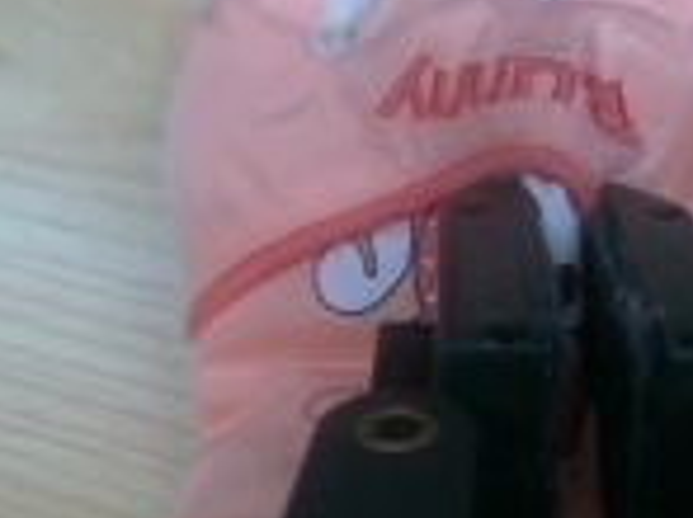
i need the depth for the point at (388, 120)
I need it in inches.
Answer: 5.1 inches
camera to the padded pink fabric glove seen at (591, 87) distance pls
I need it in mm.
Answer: 123 millimeters
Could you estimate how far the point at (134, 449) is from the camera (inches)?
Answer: 5.6 inches
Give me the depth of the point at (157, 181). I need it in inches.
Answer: 6.3 inches
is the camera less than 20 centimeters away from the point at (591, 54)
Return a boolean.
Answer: True
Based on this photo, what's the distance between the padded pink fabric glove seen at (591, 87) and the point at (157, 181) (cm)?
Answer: 6.9 centimeters
